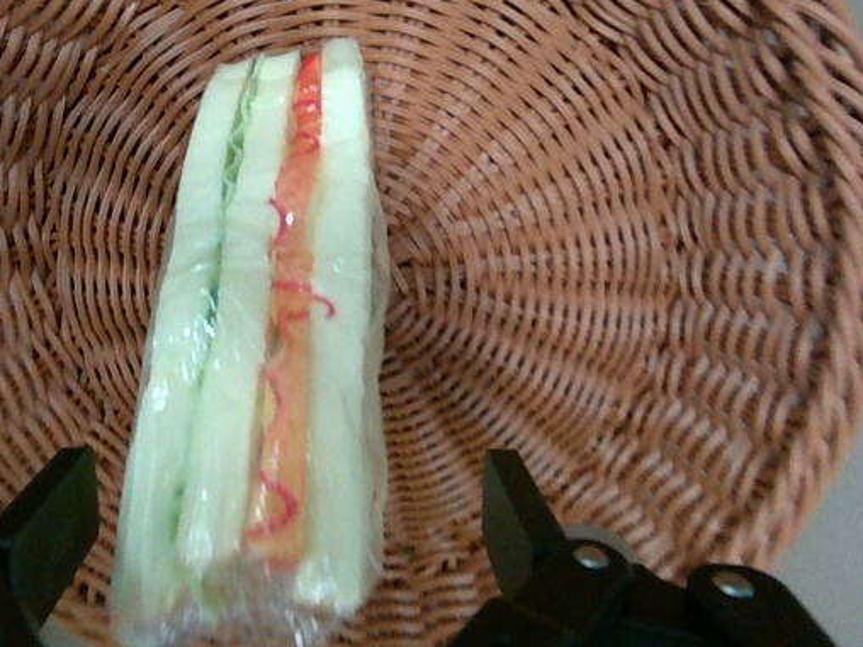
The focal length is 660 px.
| the sandwich at <264, 376> fingertip range | 3.5 cm |
